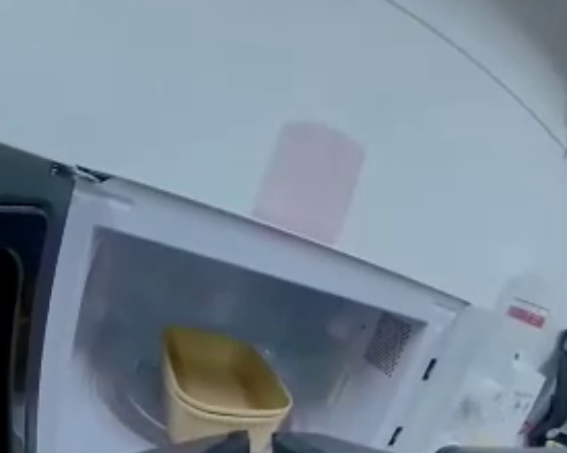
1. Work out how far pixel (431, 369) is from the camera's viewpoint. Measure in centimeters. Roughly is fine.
29
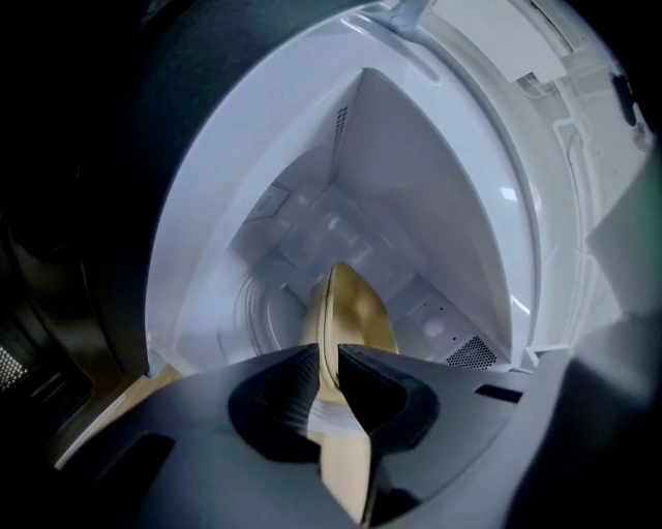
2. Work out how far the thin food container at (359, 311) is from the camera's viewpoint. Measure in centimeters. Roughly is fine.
19
